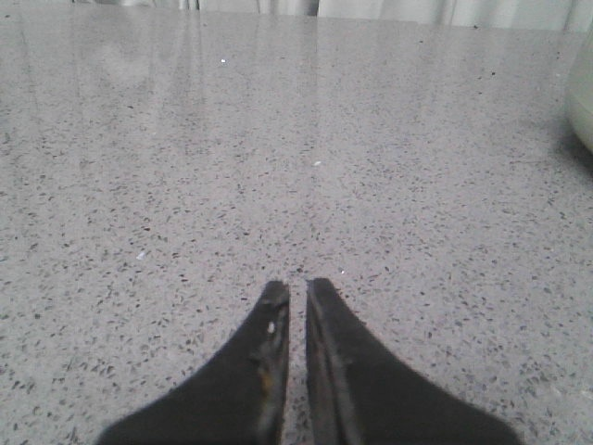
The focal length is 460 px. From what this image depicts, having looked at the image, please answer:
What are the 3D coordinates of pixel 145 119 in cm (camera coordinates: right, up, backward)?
(-10.5, 5.9, -31.9)

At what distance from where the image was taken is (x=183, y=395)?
65 millimetres

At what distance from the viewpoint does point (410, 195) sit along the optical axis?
0.831ft

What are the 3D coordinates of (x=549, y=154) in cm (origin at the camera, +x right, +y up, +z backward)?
(16.7, 3.3, -30.4)

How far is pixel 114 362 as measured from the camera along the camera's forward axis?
15.6cm

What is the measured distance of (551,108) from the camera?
37.7 cm

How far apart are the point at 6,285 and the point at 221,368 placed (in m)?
0.151

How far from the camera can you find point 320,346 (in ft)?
0.271

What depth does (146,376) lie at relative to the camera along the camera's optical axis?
152mm

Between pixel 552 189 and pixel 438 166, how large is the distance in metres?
0.064

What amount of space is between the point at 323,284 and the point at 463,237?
0.443 feet

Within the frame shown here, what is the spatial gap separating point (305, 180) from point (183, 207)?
0.070 metres

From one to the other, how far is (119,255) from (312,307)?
0.132 m

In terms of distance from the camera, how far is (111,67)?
1.329 ft

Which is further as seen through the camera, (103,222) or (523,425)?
(103,222)

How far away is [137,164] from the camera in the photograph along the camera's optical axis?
26.6 centimetres

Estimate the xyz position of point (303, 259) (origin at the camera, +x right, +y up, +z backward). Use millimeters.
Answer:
(3, -25, -205)

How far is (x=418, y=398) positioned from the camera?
62 mm

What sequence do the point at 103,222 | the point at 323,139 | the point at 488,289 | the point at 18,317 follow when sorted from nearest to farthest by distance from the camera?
the point at 18,317, the point at 488,289, the point at 103,222, the point at 323,139

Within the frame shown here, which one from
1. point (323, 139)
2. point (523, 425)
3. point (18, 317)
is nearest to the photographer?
point (523, 425)

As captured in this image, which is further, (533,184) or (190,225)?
(533,184)

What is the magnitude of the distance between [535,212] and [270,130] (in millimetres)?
170

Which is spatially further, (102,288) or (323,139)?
(323,139)
